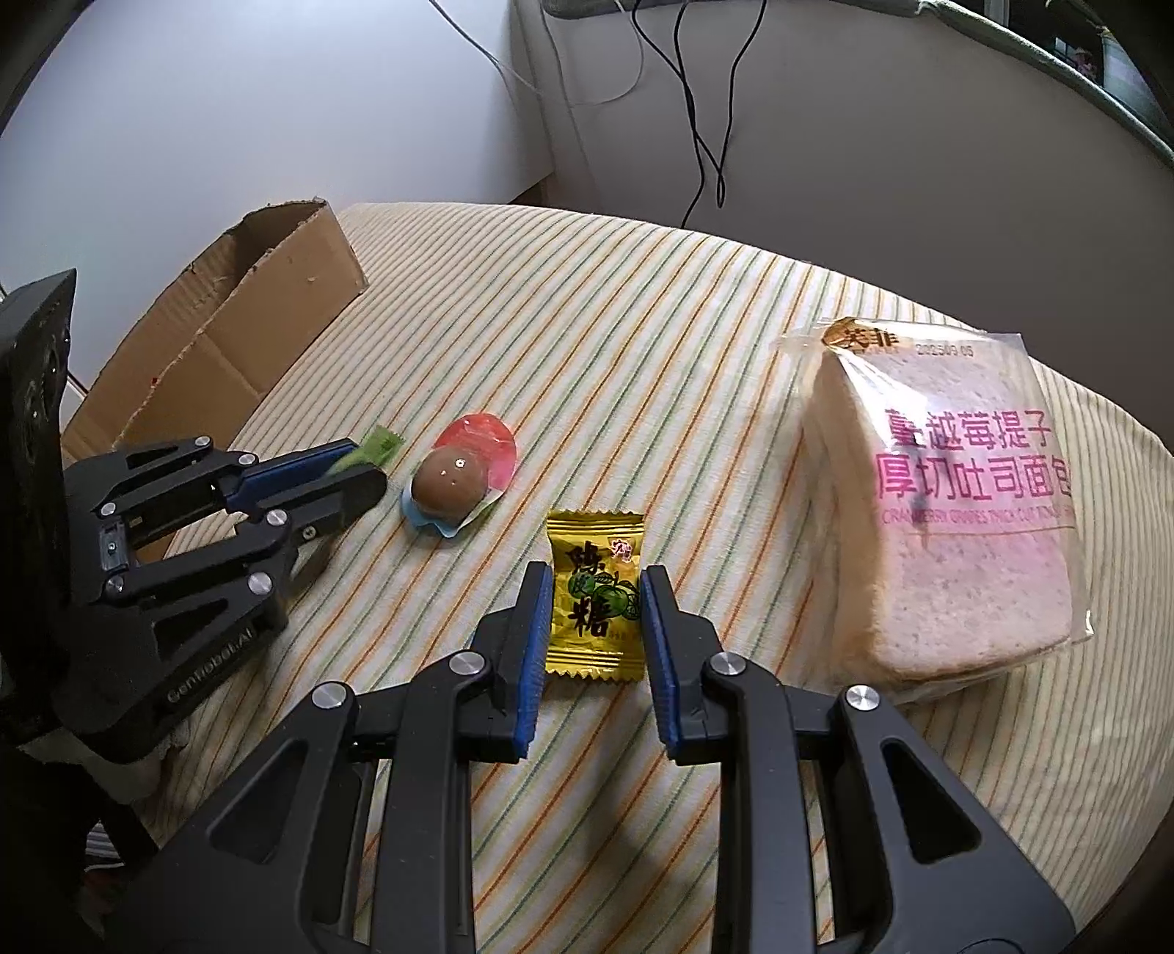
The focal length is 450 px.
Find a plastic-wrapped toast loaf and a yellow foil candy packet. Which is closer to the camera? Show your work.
Plastic-wrapped toast loaf: pixel (946, 514), depth ≈ 8.7 cm
Yellow foil candy packet: pixel (595, 595), depth ≈ 11.9 cm
Compare the depths: 8.7 < 11.9
Closer: plastic-wrapped toast loaf
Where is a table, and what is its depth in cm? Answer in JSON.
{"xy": [660, 309], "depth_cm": 18.7}
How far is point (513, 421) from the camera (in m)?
0.17
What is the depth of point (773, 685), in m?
0.07
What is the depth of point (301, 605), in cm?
13.9
